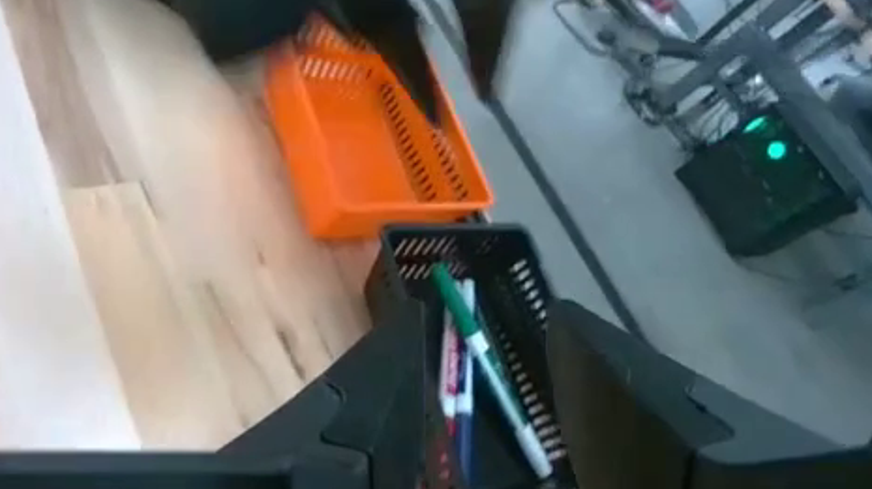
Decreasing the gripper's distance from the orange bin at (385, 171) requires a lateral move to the left.
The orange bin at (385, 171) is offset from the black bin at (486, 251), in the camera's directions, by 65 millimetres to the left, 53 millimetres up and 38 millimetres forward.
